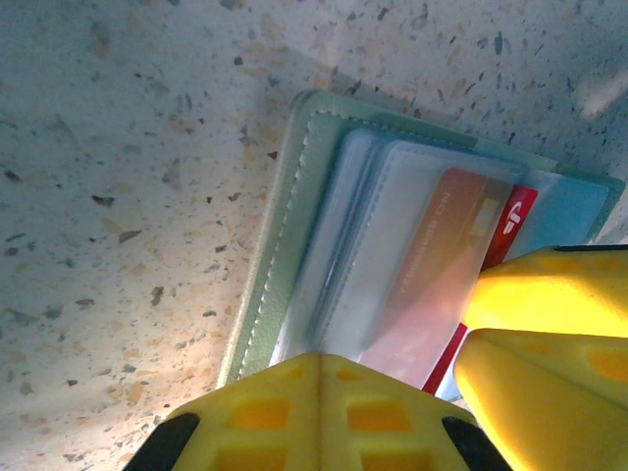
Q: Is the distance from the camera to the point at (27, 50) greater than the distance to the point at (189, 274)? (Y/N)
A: N
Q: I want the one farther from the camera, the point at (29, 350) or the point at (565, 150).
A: point at (565, 150)
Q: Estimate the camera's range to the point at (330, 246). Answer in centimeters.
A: 8.1
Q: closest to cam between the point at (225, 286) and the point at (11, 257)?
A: point at (11, 257)
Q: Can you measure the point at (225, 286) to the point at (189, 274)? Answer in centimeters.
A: 0.9
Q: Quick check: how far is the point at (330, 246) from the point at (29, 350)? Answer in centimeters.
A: 5.8
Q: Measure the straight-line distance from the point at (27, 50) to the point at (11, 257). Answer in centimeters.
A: 3.1
